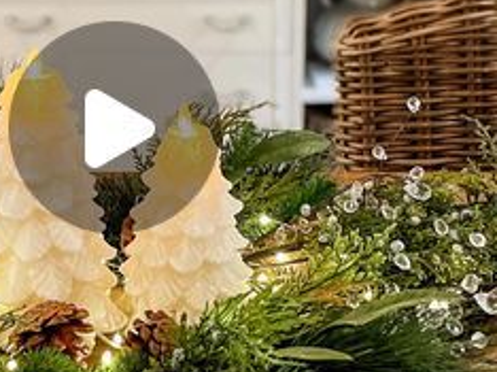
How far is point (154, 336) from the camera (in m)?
1.14
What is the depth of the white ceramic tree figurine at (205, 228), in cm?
116.0
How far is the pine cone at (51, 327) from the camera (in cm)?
114.0
